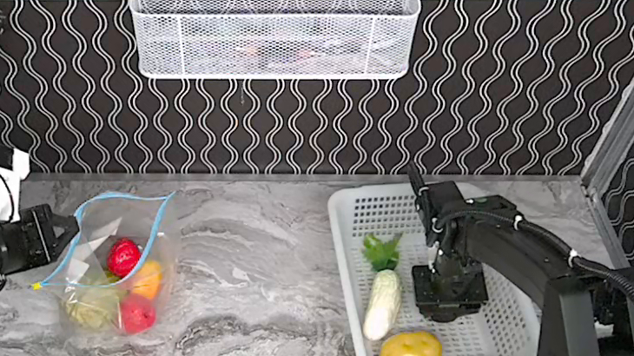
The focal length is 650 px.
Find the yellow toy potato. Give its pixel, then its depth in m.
(403, 351), 0.935 m
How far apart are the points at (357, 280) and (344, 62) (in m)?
0.355
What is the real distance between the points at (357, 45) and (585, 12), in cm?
37.1
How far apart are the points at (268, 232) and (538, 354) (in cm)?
59.0
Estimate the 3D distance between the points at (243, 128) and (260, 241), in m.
0.216
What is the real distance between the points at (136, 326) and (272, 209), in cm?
36.0
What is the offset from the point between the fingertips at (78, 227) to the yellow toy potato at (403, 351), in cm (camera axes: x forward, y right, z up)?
11.7, 43.7, -17.4
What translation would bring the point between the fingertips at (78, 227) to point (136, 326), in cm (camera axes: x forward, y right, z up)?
14.6, 4.7, -14.3
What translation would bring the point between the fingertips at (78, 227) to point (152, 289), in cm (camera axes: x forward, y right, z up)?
21.1, 6.1, -9.2
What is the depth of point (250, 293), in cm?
106.8
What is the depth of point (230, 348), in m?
1.001
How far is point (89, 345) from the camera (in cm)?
100.4
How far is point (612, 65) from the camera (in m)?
1.079
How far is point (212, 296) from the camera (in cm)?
106.5
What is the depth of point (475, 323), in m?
1.028
